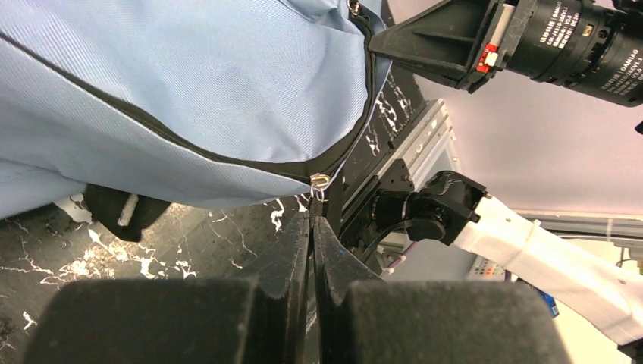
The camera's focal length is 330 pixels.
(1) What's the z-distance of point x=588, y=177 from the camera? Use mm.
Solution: Roughly 584 mm.
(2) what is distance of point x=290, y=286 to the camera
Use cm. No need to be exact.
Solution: That's 7 cm.
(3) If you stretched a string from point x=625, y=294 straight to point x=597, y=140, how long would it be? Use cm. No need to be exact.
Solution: About 32 cm, straight-line.
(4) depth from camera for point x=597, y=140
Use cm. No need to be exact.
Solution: It's about 54 cm away.
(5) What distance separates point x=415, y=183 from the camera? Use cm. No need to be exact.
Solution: Somewhere near 59 cm.
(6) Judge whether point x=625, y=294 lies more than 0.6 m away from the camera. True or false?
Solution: False.
